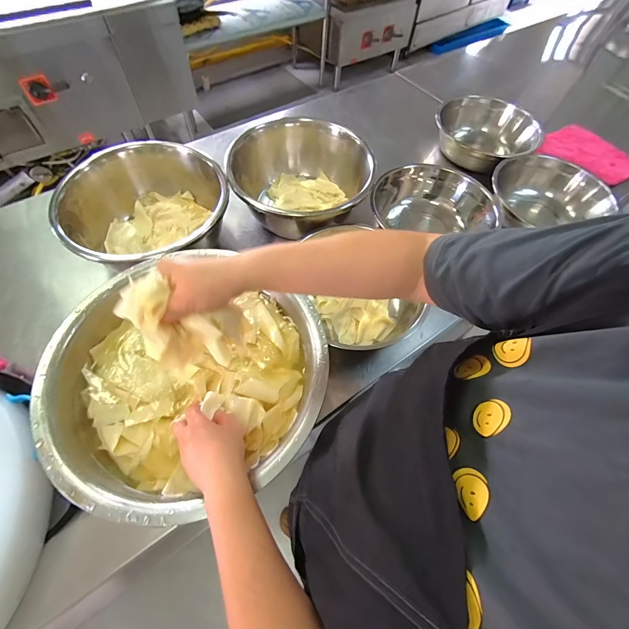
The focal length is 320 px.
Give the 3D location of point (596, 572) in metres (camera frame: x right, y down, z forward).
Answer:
(0.116, 0.106, 0.131)

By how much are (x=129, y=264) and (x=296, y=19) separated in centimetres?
219.7

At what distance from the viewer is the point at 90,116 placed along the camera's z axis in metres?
1.471

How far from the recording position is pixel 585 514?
0.144m

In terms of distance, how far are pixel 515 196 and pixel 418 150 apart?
311mm

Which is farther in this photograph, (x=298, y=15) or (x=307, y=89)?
(x=307, y=89)

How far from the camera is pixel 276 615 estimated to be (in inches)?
10.36

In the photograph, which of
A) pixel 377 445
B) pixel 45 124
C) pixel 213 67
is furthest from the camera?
pixel 213 67

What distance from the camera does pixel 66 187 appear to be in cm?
51.1

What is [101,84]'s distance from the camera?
4.573 feet

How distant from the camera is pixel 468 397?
22.6 cm

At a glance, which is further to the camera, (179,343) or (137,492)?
(137,492)

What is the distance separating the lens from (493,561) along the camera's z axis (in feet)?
0.530

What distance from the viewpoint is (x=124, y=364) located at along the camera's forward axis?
477 millimetres

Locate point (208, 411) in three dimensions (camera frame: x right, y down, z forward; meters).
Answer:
(-0.144, 0.132, 0.433)

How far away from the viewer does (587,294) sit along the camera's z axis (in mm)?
204

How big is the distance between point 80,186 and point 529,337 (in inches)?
26.10

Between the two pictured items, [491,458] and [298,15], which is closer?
[491,458]

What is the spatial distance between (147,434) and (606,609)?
1.513 ft

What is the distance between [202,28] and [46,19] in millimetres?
881

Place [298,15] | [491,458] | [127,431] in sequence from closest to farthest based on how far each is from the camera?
[491,458] → [127,431] → [298,15]

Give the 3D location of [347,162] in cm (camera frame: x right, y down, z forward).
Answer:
(8.2, -37.4, 78.1)

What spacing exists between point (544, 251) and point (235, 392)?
0.395m
